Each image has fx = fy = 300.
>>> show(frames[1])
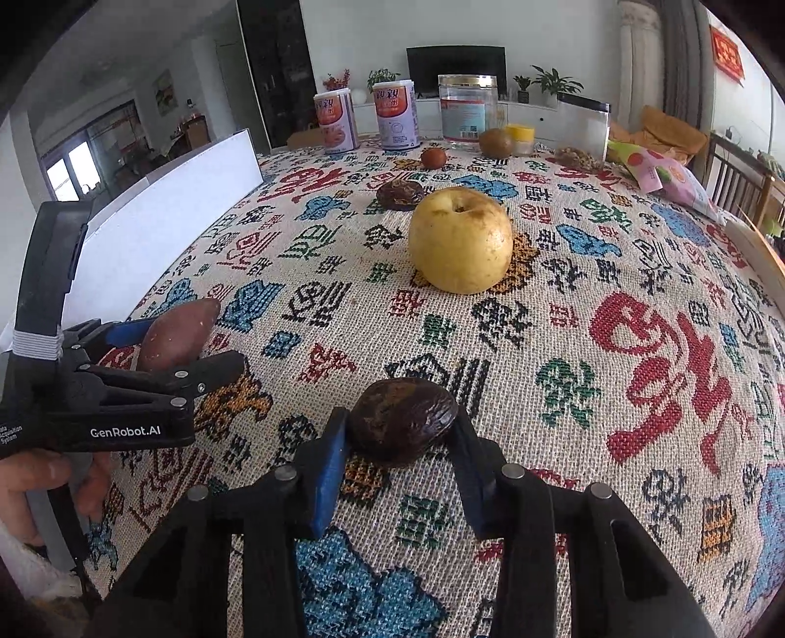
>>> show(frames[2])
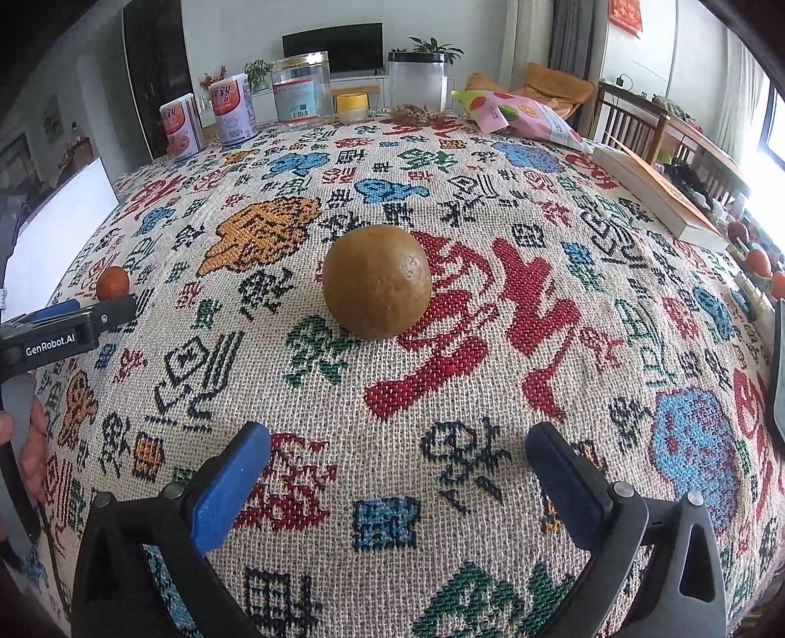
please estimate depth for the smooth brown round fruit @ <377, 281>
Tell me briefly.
It's roughly 11.1 cm from the lens.

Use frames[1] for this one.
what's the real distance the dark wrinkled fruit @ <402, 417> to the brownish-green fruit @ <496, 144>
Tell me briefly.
It's about 39.5 cm.

